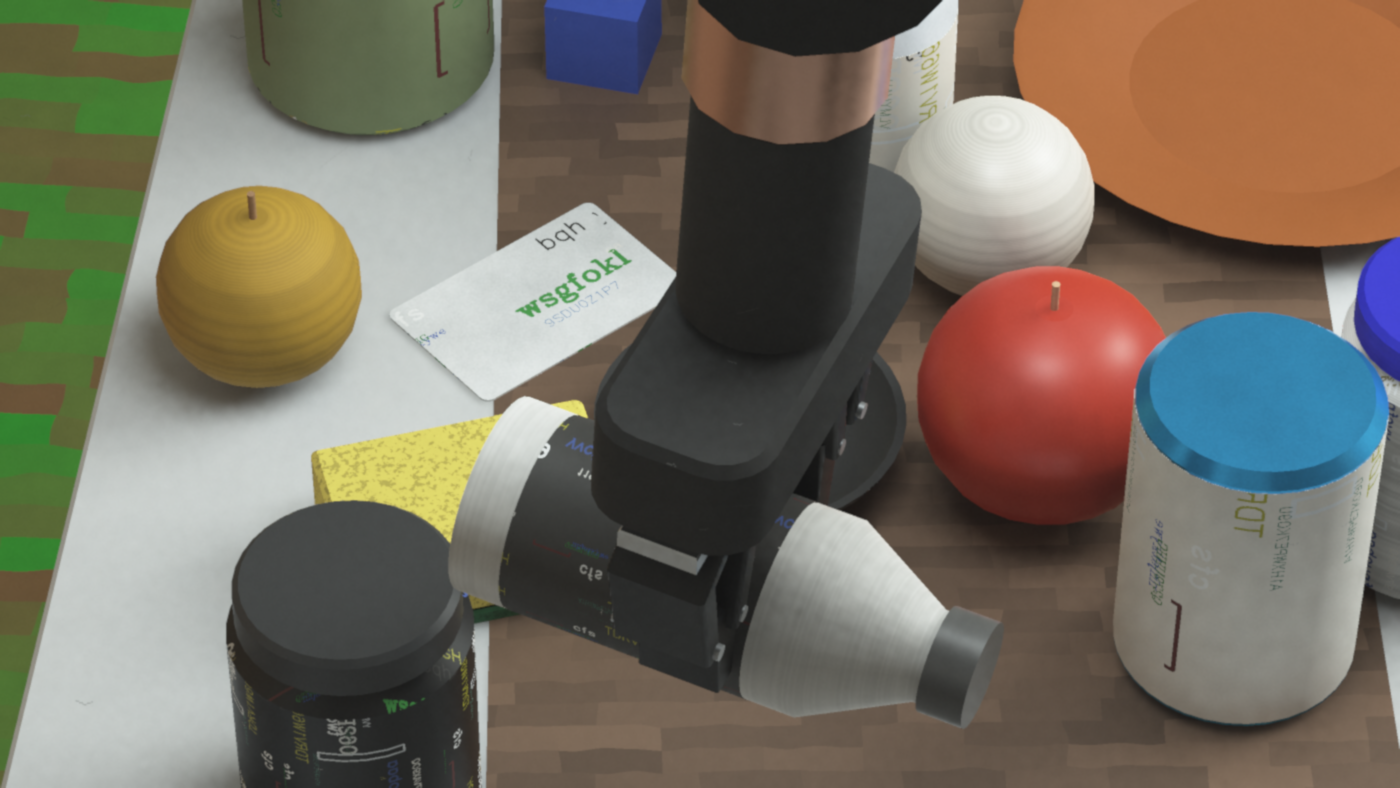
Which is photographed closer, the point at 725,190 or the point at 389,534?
the point at 725,190

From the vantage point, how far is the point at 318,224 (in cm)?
151.7

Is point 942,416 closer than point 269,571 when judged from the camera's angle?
No

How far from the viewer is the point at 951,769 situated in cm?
142.8

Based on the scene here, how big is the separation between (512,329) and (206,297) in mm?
111

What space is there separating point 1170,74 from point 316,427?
332mm

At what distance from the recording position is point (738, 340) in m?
1.179

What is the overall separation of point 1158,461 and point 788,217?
264mm

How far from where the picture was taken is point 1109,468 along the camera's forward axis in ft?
4.780

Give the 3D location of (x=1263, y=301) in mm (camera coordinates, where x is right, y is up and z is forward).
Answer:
(186, 31, 1572)

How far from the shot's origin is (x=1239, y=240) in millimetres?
1593

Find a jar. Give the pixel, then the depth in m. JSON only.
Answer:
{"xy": [352, 654], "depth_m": 1.324}

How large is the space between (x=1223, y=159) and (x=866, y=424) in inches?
7.15

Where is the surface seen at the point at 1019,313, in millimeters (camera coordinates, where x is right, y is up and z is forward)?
(98, 25, 1460)

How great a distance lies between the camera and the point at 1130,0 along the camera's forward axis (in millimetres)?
1666

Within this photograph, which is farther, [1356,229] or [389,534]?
[1356,229]

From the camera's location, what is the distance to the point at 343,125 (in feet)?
5.313

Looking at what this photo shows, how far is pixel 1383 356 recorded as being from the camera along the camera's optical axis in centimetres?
141.4

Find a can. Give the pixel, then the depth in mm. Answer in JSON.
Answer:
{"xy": [1248, 516], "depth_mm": 1371}
